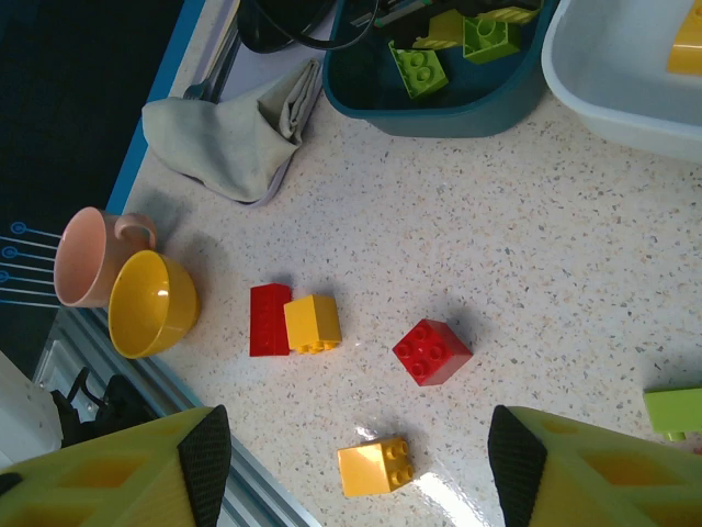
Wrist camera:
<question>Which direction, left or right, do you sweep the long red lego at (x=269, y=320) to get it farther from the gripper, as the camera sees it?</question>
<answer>left</answer>
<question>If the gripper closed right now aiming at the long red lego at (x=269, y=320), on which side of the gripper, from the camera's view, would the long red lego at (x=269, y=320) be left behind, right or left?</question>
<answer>left</answer>
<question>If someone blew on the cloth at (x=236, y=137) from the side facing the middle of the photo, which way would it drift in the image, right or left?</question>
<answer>left</answer>
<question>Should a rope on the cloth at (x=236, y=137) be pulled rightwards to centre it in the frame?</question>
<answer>yes</answer>
